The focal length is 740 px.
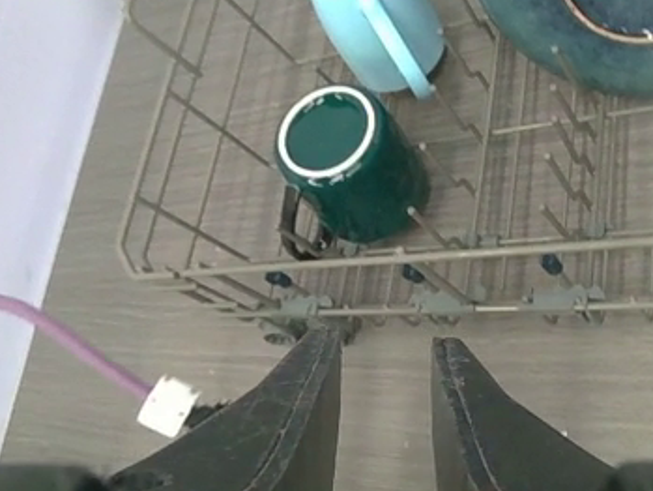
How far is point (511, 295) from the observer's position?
49.6 cm

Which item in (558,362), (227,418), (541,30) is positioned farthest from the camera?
(558,362)

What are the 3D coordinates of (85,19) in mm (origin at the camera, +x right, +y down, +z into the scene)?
(-300, -282, 957)

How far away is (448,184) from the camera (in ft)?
1.831

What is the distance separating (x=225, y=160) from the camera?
0.716 meters

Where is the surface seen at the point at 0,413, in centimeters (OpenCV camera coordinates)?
(-36.2, 18.8, 84.6)

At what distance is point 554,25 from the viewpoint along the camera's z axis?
0.419m

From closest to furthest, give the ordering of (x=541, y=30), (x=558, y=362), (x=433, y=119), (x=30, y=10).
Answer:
1. (x=541, y=30)
2. (x=558, y=362)
3. (x=433, y=119)
4. (x=30, y=10)

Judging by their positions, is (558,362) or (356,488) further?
(356,488)

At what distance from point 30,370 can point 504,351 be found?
20.29 inches

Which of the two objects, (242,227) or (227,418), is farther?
(242,227)

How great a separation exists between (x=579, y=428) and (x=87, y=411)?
465 millimetres

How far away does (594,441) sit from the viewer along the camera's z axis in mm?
432

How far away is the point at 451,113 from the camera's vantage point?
1.830 feet

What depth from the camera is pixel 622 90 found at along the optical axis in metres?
0.445

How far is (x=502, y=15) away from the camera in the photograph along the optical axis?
435 mm

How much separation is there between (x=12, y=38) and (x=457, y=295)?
0.684m

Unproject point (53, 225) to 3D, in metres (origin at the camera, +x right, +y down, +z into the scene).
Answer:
(-0.325, -0.023, 0.911)

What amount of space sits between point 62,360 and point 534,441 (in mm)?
729

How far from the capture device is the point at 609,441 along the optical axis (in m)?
0.427

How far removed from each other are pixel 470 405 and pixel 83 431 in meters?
0.662

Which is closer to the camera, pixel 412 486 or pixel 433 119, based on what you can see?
pixel 412 486

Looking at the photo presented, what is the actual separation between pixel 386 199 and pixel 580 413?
0.189m
